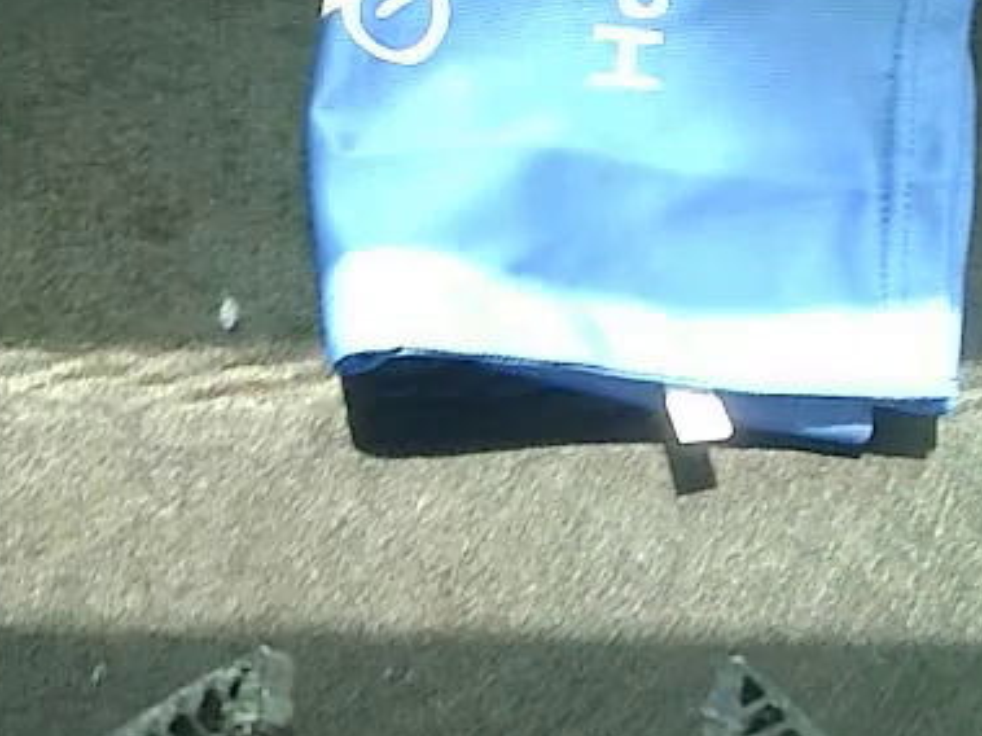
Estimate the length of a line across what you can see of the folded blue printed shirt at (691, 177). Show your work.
True size ≈ 18.7 cm
Opposite edges: (307, 177), (972, 177)
Apparent size = 972 − 307 = 665 px
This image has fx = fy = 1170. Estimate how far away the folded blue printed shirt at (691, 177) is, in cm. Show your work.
Distance from the camera = focal length × true size / apparent size = 1170 × 18.7 / 665 = 32.9 cm
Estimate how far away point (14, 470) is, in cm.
31.1
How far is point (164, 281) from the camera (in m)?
0.32
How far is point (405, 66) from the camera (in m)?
0.31
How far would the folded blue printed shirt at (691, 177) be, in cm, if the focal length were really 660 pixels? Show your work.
Distance from the camera = focal length × true size / apparent size = 660 × 18.7 / 665 = 18.6 cm
